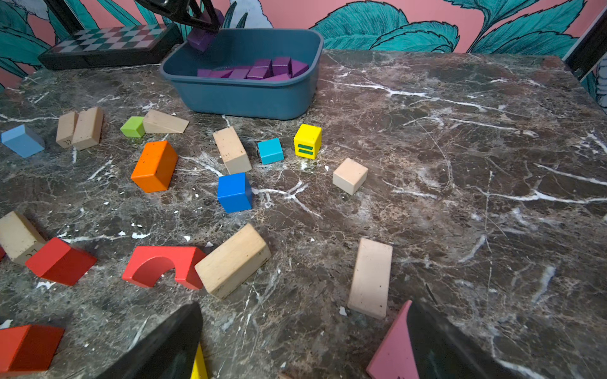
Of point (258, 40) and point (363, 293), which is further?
point (258, 40)

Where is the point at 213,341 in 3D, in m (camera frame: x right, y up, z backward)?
(-0.074, -0.116, -0.181)

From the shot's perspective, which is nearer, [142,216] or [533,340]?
[533,340]

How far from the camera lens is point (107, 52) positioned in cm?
47.5

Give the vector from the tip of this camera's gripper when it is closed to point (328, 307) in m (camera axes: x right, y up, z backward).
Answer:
(0.025, -0.042, -0.093)

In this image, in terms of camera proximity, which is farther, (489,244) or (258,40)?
(258,40)

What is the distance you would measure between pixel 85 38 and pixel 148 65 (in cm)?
21.0

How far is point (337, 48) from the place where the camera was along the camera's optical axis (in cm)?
50.2

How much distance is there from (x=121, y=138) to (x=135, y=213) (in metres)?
0.166

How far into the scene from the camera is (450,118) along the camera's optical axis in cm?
31.2

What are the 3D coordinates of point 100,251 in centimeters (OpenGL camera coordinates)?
(-22.2, -5.8, -23.5)

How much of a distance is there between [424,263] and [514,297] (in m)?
0.072

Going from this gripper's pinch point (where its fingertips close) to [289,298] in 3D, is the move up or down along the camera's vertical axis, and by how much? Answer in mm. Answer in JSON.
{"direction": "down", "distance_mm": 38}

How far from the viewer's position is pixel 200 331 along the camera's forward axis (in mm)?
97

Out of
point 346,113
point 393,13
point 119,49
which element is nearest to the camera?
point 346,113

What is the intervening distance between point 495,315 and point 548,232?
0.352ft

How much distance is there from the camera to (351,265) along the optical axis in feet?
0.679

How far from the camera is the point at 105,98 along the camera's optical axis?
42.0 centimetres

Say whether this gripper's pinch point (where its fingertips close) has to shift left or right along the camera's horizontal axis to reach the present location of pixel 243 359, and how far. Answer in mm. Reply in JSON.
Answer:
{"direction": "left", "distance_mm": 47}

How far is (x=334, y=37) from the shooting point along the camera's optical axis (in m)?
0.488

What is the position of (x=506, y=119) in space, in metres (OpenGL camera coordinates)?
(0.294, 0.102, -0.303)

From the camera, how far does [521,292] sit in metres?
0.183

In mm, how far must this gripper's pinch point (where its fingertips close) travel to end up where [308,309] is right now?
104

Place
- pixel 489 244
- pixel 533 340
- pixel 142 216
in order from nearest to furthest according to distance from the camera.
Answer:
pixel 533 340 < pixel 489 244 < pixel 142 216

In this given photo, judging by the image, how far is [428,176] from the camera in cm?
25.9

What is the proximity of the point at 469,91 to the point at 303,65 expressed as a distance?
275mm

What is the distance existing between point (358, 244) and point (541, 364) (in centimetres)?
15.0
